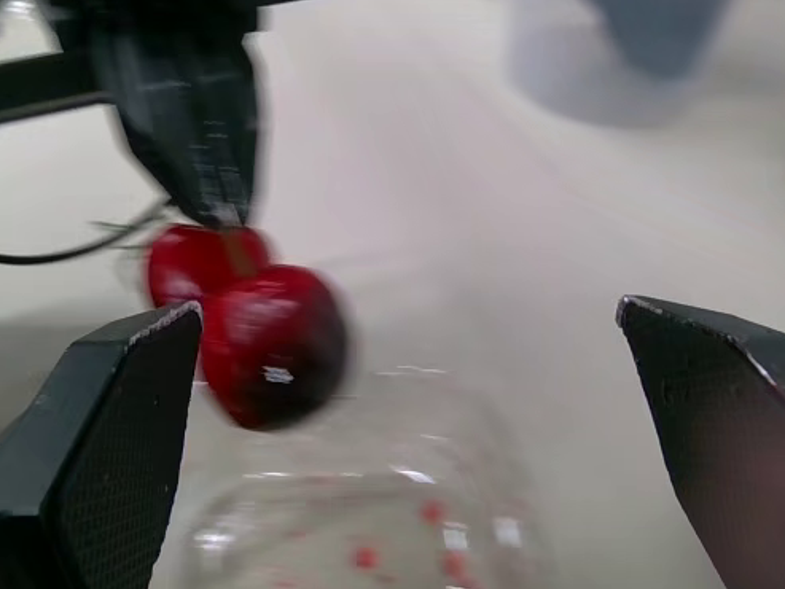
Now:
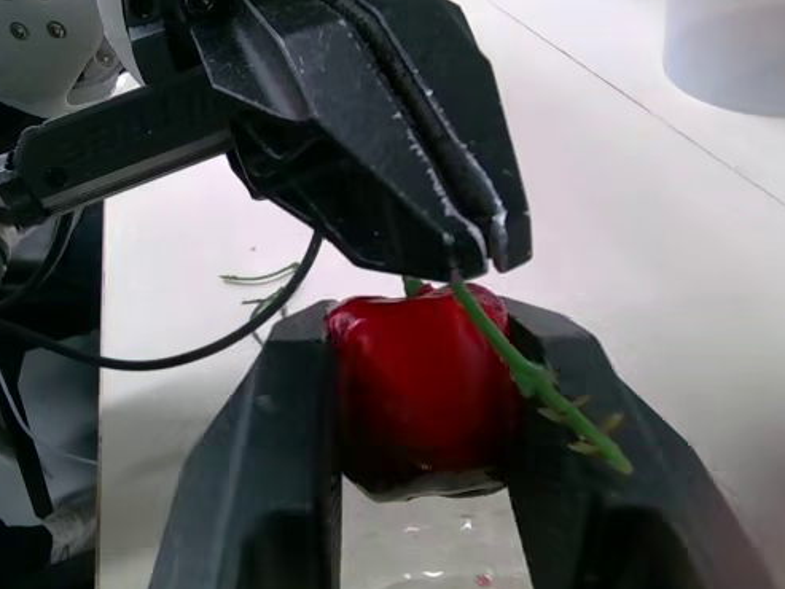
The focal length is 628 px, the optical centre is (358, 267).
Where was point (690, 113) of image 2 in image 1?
[519, 109]
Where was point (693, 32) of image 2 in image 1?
[528, 39]
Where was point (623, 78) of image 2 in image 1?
[470, 70]
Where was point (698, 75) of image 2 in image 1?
[529, 77]
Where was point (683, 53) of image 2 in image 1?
[519, 56]
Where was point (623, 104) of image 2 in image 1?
[467, 93]
